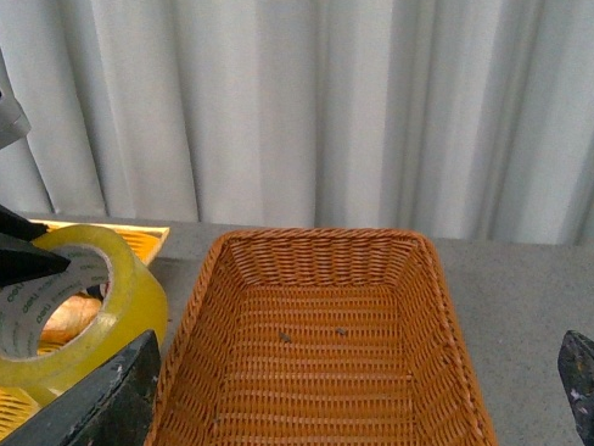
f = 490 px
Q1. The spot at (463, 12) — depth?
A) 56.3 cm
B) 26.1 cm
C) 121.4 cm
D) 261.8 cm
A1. A) 56.3 cm

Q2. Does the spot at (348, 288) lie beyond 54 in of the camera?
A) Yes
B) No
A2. B) No

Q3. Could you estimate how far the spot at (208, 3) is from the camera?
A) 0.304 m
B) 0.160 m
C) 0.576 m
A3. C) 0.576 m

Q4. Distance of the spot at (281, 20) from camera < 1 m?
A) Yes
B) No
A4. A) Yes

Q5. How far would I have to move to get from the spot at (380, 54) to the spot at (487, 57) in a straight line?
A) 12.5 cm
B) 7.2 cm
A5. A) 12.5 cm

